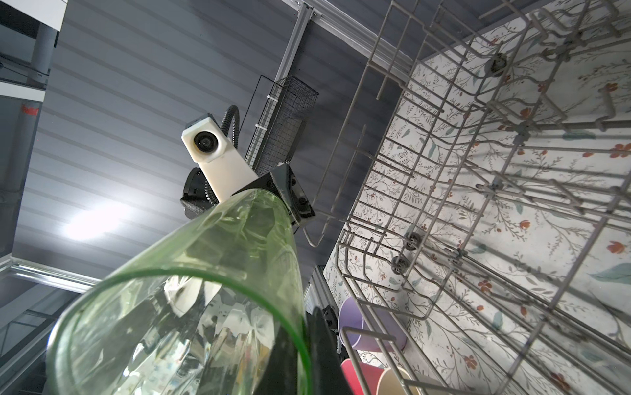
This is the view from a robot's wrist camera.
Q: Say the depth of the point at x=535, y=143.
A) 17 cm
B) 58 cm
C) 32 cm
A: C
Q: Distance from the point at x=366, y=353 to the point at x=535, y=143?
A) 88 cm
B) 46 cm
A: B
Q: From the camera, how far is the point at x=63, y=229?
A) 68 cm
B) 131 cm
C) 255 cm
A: A
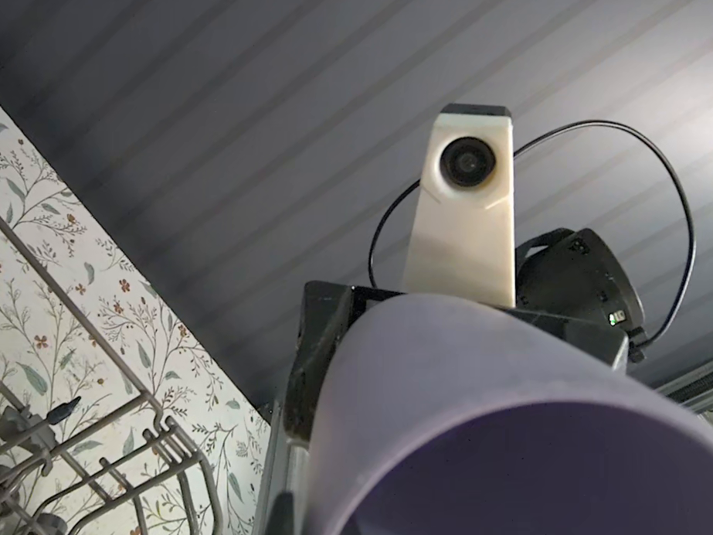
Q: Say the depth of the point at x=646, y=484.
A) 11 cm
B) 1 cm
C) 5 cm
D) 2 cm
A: A
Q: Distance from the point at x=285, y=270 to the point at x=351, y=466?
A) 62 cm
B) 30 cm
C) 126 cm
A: A
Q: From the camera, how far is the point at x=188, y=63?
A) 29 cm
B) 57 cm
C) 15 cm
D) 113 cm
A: B
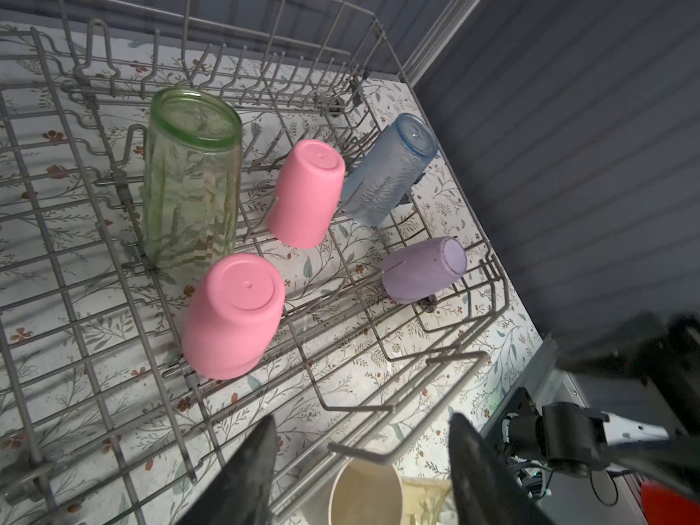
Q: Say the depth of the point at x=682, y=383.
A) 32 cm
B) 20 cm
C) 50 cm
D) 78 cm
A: B
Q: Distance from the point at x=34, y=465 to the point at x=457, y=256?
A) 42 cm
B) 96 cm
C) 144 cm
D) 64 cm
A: A
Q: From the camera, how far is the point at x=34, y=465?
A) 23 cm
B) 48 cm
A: A
